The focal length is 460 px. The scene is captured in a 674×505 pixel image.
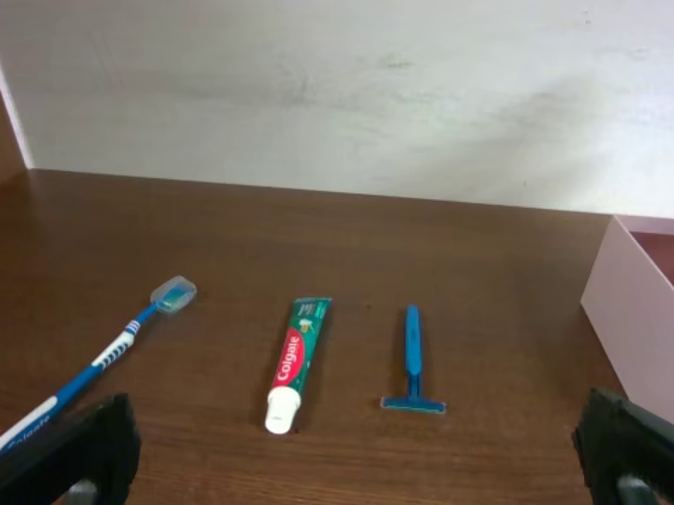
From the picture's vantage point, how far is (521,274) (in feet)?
1.50

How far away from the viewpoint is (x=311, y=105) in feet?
1.90

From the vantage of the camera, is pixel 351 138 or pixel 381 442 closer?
pixel 381 442

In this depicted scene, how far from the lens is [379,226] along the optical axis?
0.54m

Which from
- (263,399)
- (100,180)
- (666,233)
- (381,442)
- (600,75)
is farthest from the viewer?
(100,180)

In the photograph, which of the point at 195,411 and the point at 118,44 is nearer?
the point at 195,411

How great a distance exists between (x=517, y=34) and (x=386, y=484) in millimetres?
483

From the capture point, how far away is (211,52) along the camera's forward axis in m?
0.56

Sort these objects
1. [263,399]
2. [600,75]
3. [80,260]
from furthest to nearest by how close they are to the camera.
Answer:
1. [600,75]
2. [80,260]
3. [263,399]

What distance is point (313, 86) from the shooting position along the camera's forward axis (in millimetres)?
565

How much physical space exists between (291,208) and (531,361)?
1.129ft

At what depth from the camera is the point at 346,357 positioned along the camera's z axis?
0.35m

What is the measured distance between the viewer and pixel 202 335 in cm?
37.0

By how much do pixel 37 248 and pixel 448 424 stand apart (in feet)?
1.45

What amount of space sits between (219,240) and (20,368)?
22.0 cm

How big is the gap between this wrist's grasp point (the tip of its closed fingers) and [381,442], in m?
0.21

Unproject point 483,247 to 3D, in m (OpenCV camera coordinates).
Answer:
(0.165, -0.005, 0.504)

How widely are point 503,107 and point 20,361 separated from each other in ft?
1.78

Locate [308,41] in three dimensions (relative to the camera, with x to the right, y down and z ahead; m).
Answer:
(-0.034, -0.249, 0.539)

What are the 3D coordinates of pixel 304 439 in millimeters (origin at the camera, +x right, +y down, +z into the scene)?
(-20, 118, 287)

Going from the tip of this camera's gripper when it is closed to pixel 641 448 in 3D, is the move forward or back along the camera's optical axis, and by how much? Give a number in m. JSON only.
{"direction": "back", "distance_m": 0.023}

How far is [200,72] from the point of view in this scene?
578 millimetres

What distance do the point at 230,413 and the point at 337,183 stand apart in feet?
1.27

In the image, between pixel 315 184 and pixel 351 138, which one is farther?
pixel 315 184

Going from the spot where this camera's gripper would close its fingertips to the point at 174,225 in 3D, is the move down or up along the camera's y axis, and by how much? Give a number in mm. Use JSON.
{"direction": "up", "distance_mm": 66}

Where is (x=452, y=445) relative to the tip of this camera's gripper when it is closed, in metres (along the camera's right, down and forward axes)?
(0.069, 0.088, 0.188)

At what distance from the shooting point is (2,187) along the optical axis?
2.047ft
